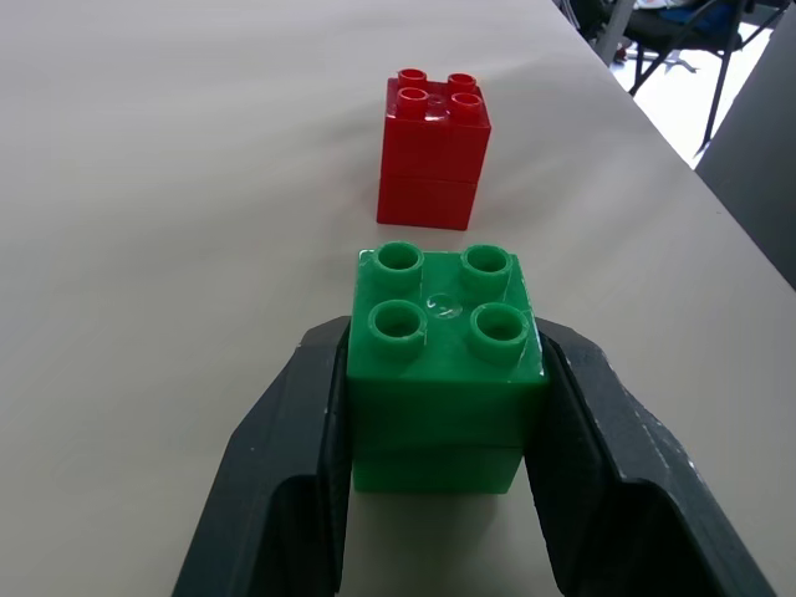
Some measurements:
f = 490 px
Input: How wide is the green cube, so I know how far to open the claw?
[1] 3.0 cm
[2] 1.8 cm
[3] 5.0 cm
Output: 1
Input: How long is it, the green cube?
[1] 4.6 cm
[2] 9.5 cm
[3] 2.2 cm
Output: 1
